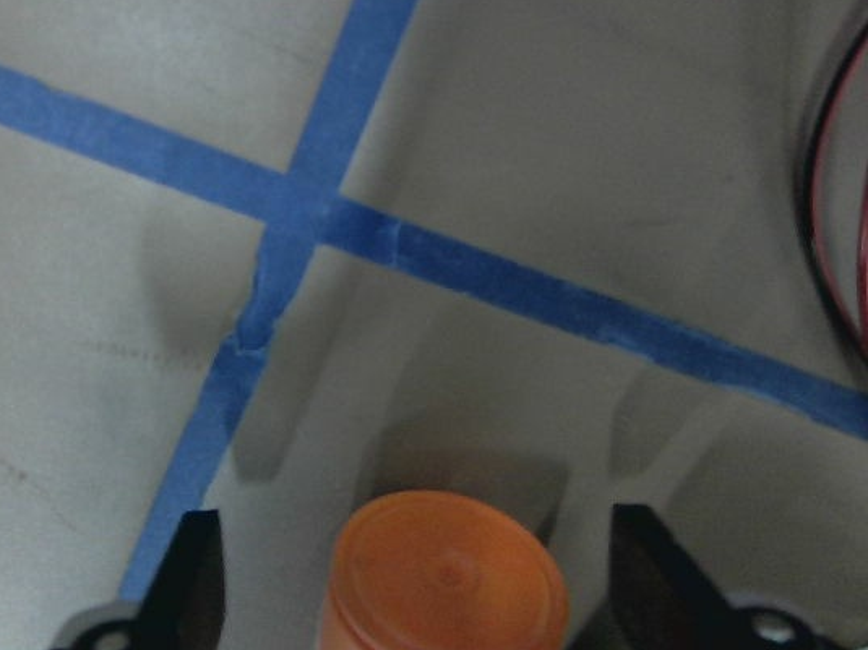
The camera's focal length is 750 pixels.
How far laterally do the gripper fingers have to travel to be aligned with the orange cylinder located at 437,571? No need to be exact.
4 mm right
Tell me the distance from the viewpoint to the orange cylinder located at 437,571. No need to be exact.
144 mm
